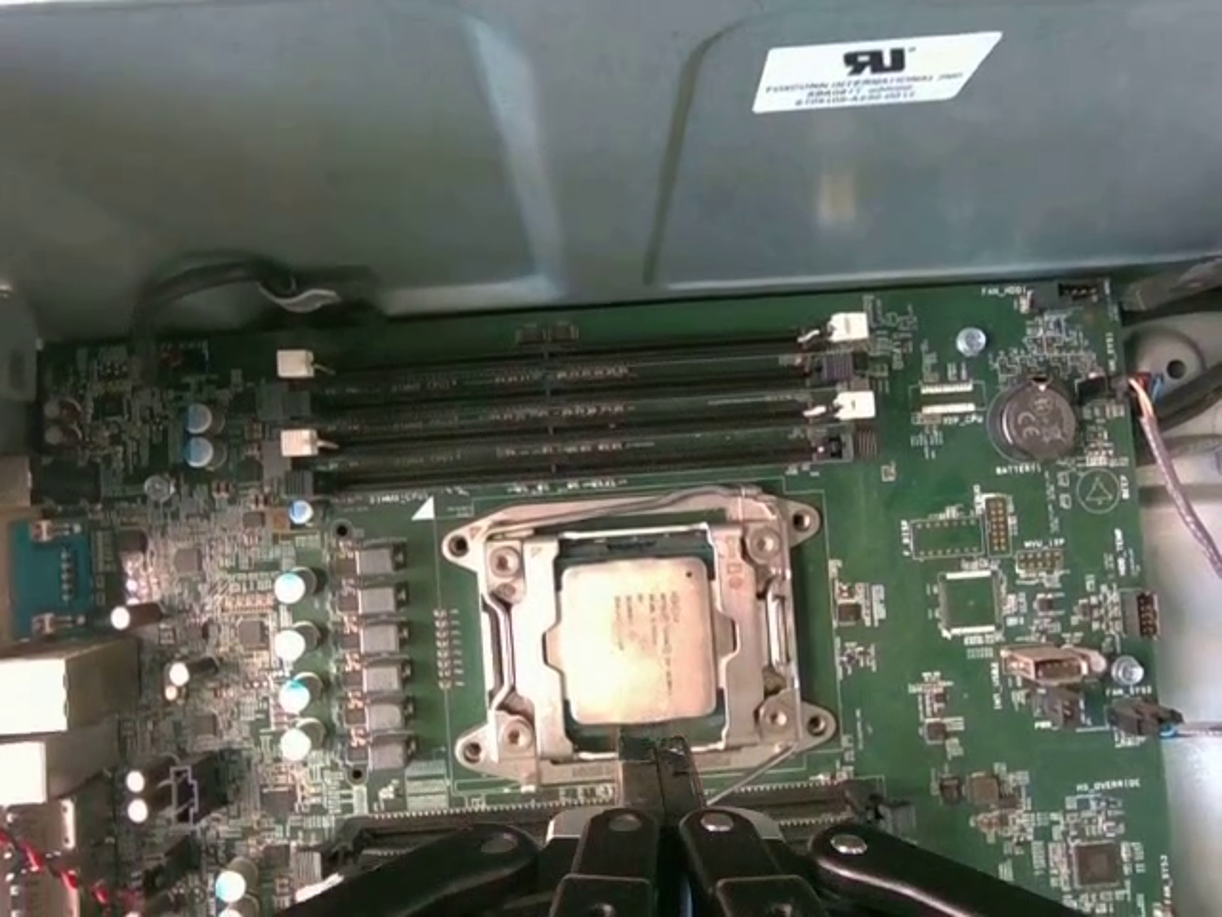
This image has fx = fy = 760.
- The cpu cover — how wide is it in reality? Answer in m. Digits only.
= 0.044
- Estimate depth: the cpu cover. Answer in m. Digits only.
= 0.198
